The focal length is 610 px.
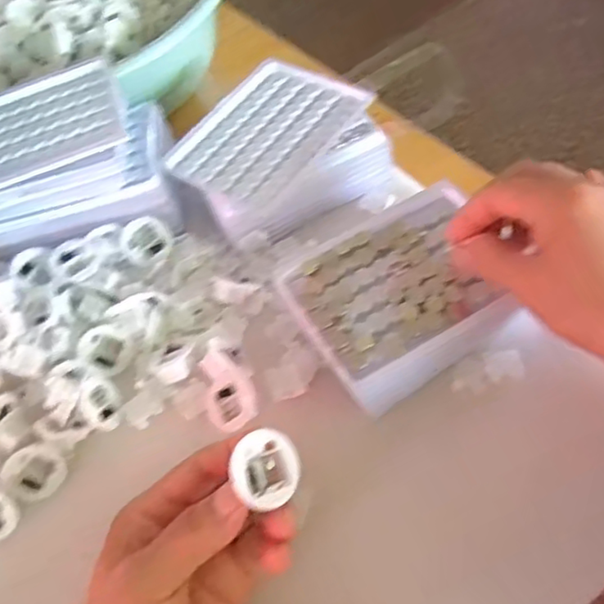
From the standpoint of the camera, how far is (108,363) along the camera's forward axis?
1.286 ft

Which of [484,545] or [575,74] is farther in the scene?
[575,74]

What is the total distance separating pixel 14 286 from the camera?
0.397m

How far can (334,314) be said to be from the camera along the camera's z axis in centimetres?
34.6

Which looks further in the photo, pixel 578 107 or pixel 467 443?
pixel 578 107

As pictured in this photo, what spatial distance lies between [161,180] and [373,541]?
26.2cm

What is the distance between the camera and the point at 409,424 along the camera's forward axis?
34.2 cm

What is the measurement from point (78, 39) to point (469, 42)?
5.367 ft

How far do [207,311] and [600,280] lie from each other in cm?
23.4

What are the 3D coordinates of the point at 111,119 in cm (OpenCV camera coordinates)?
(-11.9, -11.5, 38.4)

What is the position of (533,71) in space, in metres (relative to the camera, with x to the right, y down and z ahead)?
(0.679, -0.677, 1.800)

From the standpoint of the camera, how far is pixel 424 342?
0.333 m

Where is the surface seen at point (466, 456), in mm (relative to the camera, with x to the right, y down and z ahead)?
(90, 85, 336)

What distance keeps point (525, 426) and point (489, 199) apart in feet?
0.416

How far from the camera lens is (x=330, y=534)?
0.314 m

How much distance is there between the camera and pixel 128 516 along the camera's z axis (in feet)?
0.921

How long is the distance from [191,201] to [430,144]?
190 millimetres

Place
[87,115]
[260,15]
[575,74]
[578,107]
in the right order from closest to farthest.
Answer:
[87,115], [578,107], [575,74], [260,15]

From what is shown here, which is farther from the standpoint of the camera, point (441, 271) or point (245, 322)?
point (245, 322)

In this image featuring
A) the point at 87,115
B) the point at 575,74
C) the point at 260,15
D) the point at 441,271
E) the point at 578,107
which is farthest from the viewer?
the point at 260,15

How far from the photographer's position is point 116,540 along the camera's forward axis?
274mm

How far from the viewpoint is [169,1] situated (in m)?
0.556

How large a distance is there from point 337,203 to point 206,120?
0.112m
